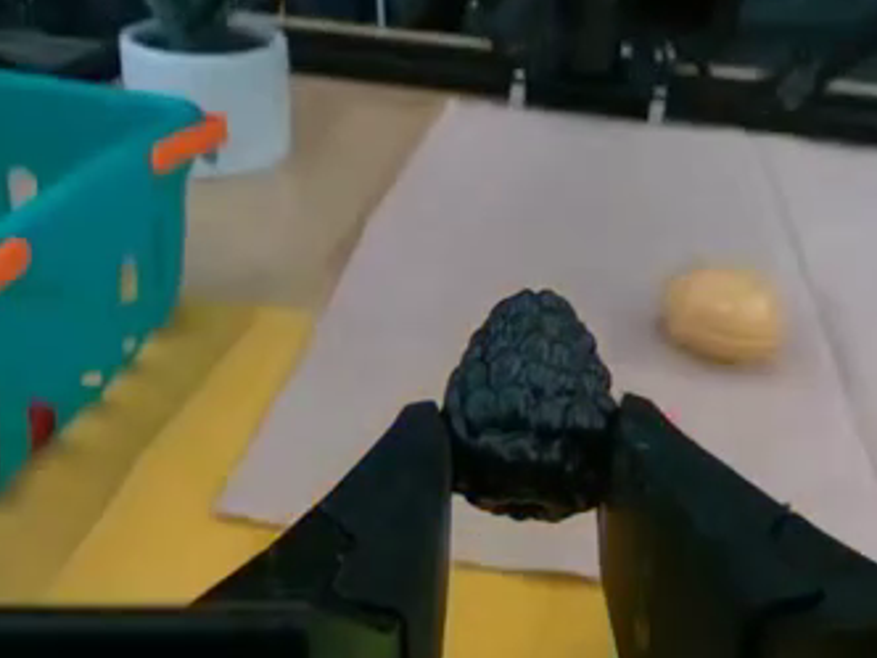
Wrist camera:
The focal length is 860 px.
Operator: Looking at the small dark bumpy fruit at (532, 402), how wide is it?
Robot: about 2.0 cm
Operator: Along the viewing direction, how far away is the small dark bumpy fruit at (532, 402)?
Robot: about 10.0 cm
